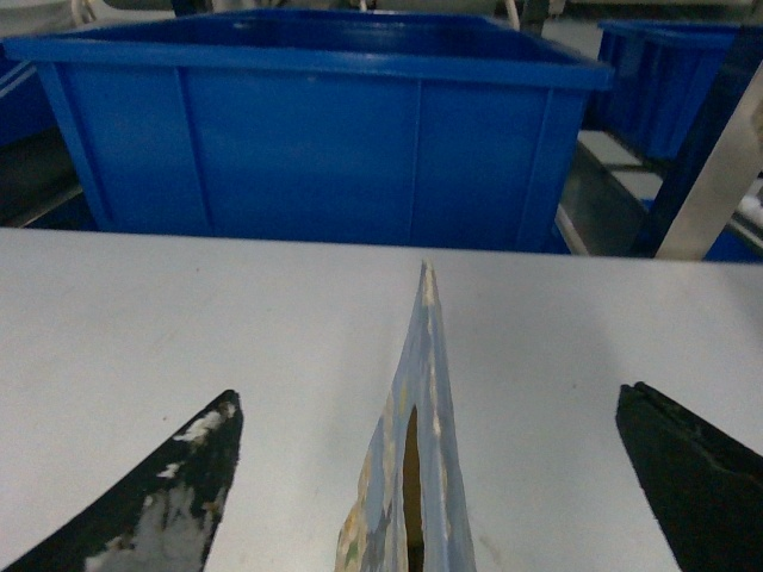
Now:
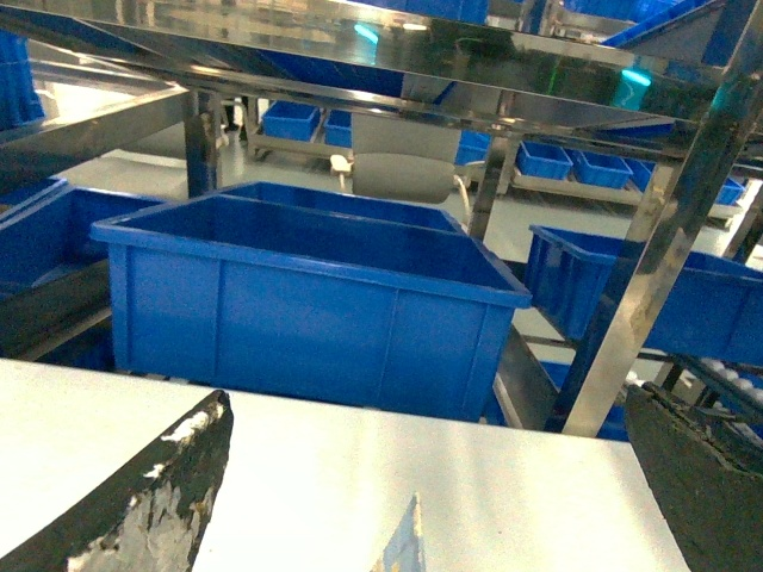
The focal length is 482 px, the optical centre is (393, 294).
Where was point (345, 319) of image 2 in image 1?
[355, 135]
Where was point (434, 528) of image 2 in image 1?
[486, 385]
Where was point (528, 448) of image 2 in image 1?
[610, 280]
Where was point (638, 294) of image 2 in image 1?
out of view
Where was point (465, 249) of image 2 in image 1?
[515, 46]
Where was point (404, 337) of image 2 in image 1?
[436, 152]
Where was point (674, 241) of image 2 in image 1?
out of view
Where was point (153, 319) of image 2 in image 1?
[121, 164]
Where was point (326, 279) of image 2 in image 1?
[321, 78]
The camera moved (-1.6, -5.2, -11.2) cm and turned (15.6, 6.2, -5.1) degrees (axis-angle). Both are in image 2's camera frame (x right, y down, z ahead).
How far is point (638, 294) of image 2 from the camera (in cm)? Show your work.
Same point in image 1: out of view, so can't triangulate
Estimated depth ≈ 41.4 cm
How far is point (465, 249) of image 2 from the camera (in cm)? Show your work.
Same point in image 1: (515, 46)
Lens distortion: small
Corrected for the turn = (515, 46) rotated by (-15.6, -6.2, 5.1) degrees = (466, 206)
Parallax in y = 206 - 249 = -43 px
Pixels from centre = 206 - 294 = -88 px
Depth = (focal length * move down - pixels from centre * move ahead) / parallax = (482 * (-5.2) - (-88) * (-11.2)) / (-43) = (-2506.4 - 985.6) / (-43) = -3492 / (-43) = 81.2 cm
